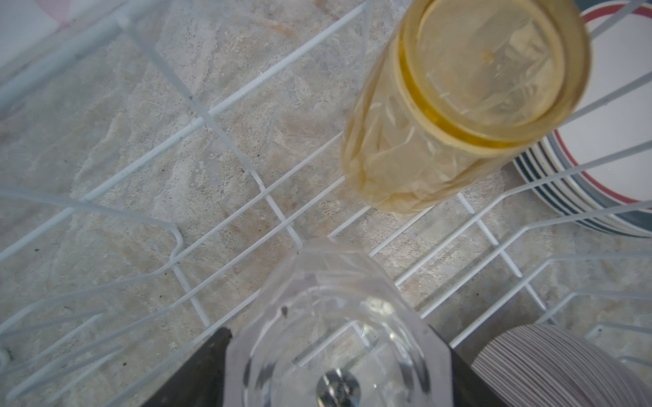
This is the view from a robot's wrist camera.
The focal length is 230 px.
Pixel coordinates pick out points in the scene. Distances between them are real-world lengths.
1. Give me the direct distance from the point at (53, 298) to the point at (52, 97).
about 15.7 cm
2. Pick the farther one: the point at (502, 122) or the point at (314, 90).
the point at (314, 90)
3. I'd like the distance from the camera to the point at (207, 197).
about 18.6 cm
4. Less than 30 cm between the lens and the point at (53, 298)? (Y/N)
Y
